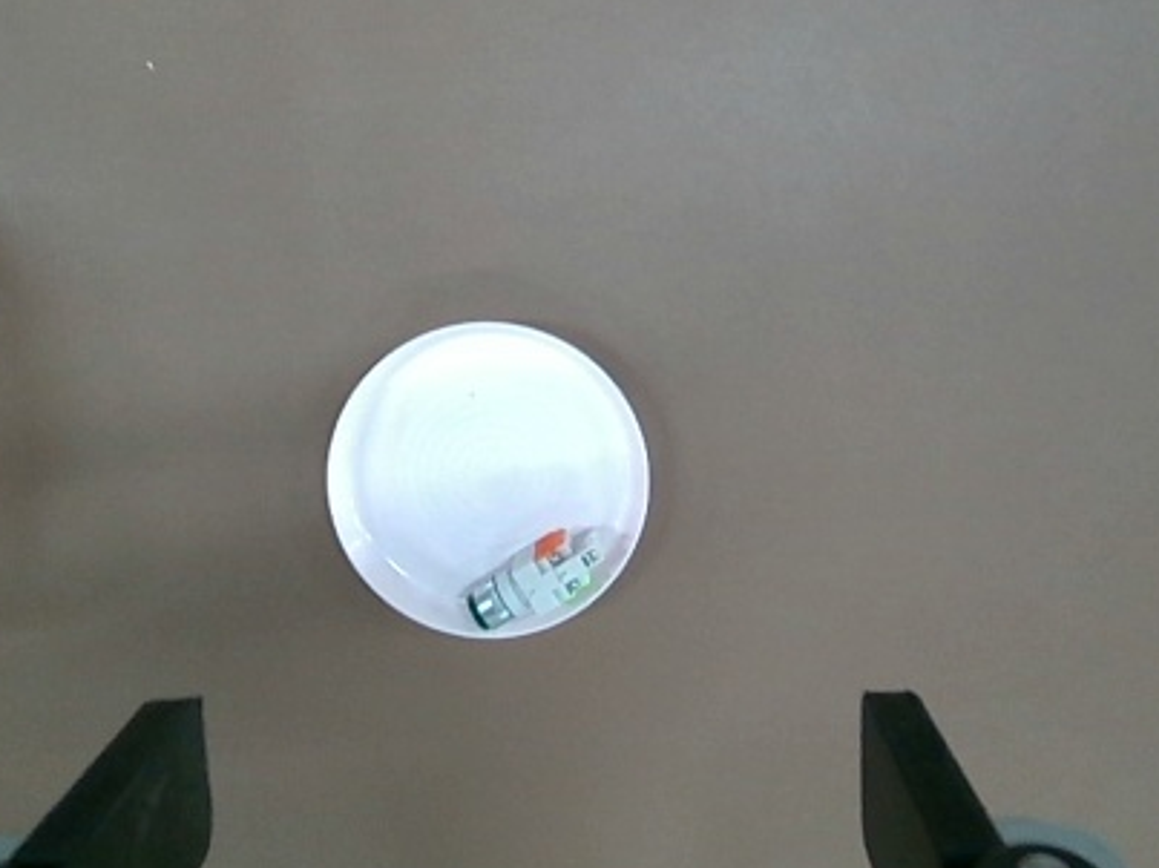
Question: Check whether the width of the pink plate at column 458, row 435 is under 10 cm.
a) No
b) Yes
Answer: a) No

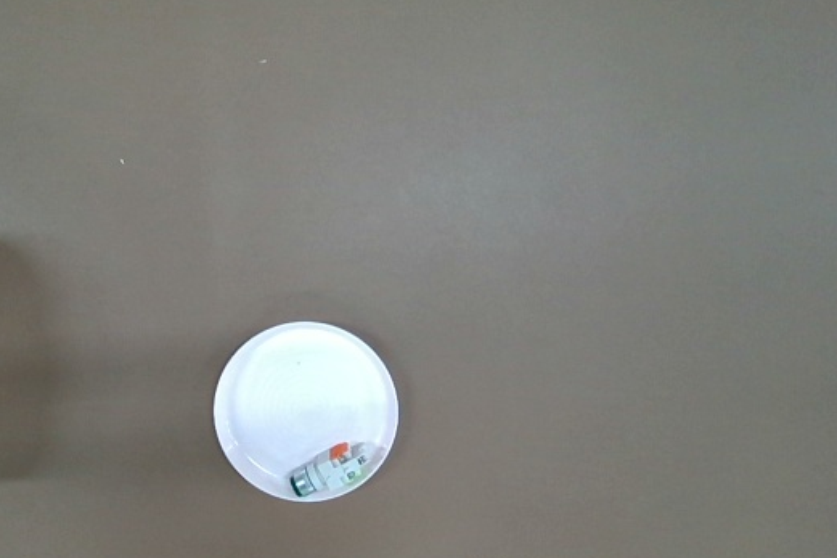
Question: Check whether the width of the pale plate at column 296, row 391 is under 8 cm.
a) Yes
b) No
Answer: b) No

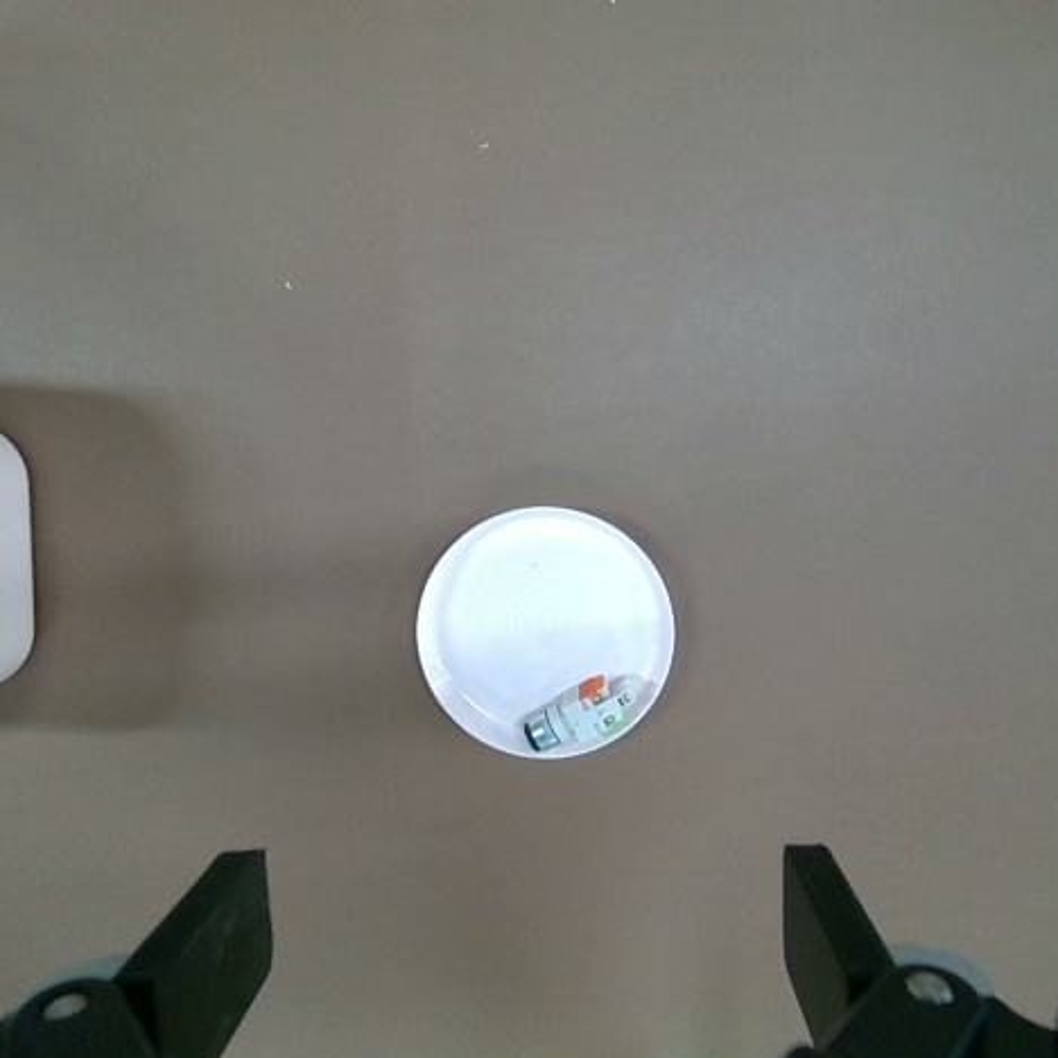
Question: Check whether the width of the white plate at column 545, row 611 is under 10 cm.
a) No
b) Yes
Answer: a) No

